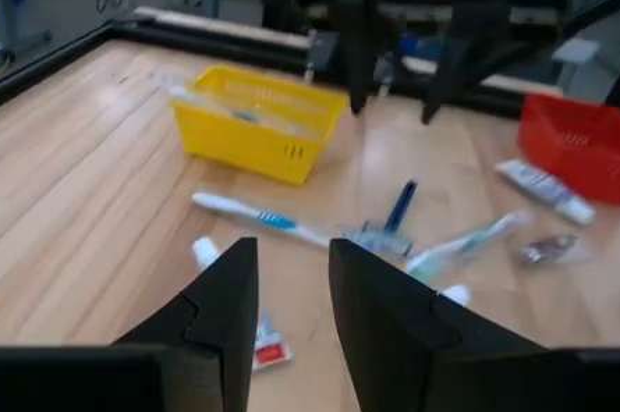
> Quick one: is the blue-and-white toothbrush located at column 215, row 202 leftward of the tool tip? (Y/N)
Y
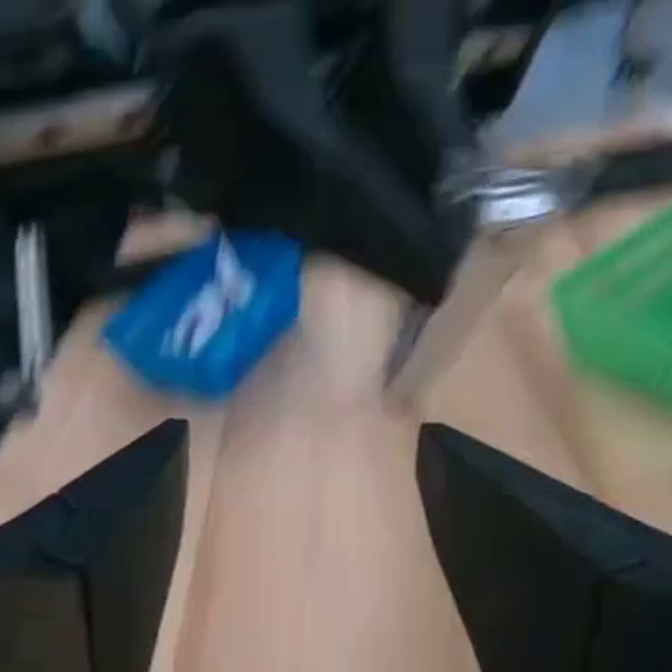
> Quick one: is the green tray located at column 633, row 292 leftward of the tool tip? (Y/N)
N
